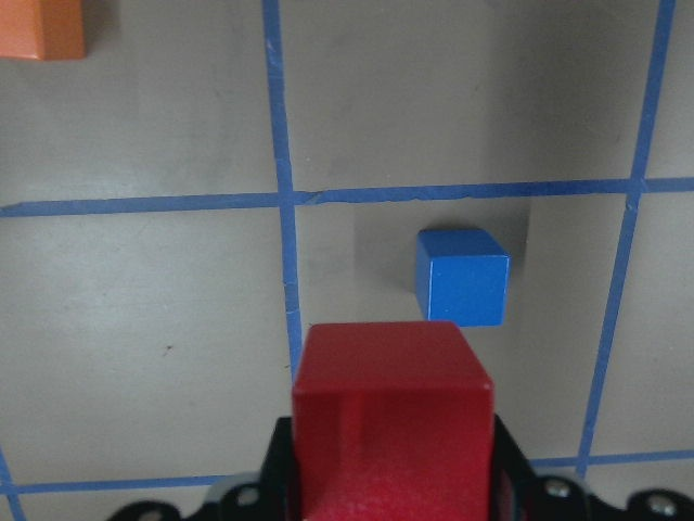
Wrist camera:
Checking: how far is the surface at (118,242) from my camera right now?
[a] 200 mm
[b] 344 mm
[b]
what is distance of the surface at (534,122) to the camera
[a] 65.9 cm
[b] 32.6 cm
[b]
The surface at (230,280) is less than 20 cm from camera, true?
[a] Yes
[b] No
[b]
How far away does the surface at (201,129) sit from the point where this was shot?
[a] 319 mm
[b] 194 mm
[a]
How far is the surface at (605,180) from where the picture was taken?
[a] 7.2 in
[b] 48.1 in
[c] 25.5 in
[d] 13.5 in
[d]
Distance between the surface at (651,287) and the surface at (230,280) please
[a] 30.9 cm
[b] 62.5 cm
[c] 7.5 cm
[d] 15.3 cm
[a]
